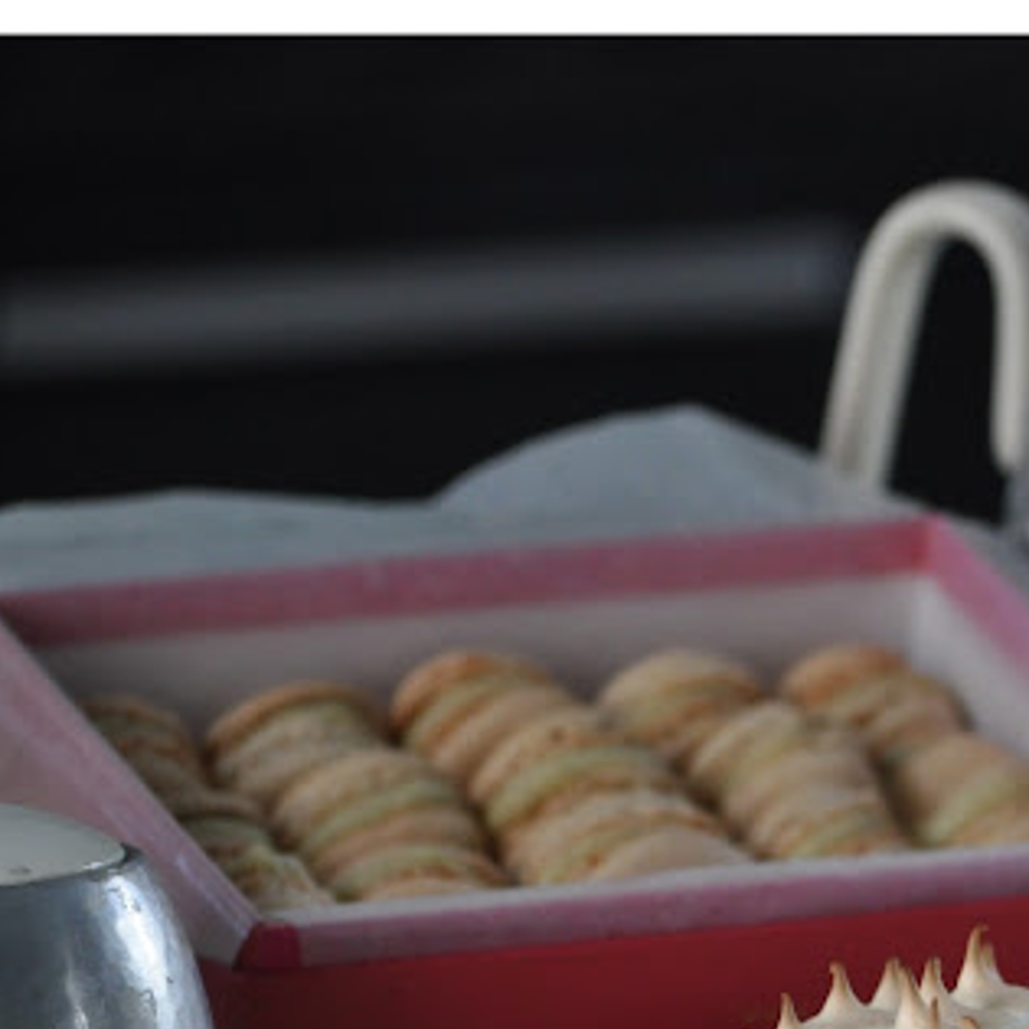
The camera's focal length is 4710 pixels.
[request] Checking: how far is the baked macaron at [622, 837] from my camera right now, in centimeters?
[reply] 93.2
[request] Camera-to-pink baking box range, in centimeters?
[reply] 87.3
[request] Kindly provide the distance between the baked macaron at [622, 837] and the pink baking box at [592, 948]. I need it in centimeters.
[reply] 6.2
